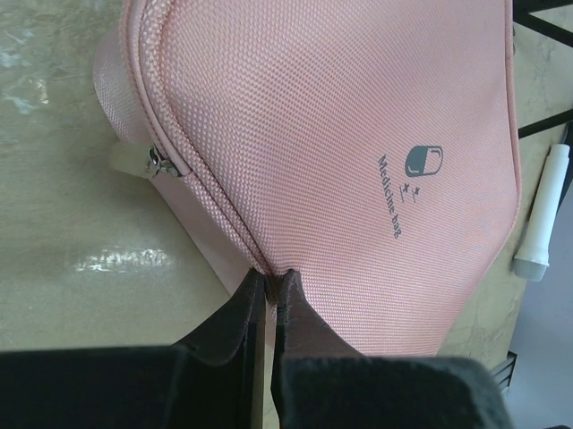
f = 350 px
The camera sees the spot at pixel column 38, row 281 at a depth of 163 mm.
Seen from the camera, the spot at pixel column 273, row 254 lies at a depth of 133 mm.
The spot at pixel column 146, row 58 lies at roughly 99 mm from the camera.
Measured from the camera, the spot at pixel column 533, row 385 is 699 mm away.
In terms of distance to the camera, between the spot at pixel column 444, row 112 and the spot at pixel column 312, row 29 the larger belongs to the spot at pixel column 444, row 112.
In camera coordinates, the spot at pixel column 499, row 231 has a depth of 237 mm.
